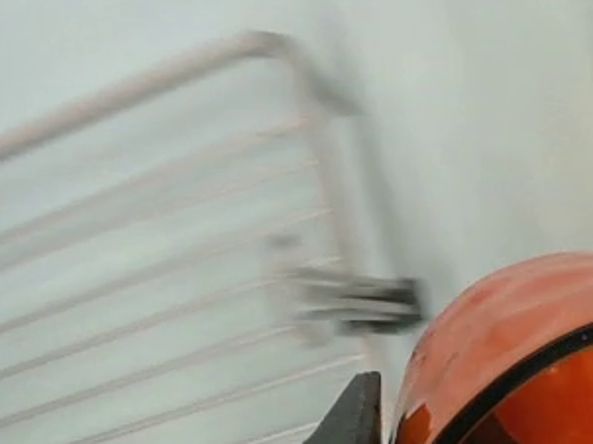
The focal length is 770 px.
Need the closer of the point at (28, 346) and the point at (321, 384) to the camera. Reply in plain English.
Of the two, the point at (28, 346) and the point at (321, 384), the one nearest the camera is the point at (321, 384).
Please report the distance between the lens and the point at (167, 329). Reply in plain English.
From the look of it, the point at (167, 329) is 17.0 in from the camera.
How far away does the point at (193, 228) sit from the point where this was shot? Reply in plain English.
From the lens, the point at (193, 228) is about 17.2 in away.
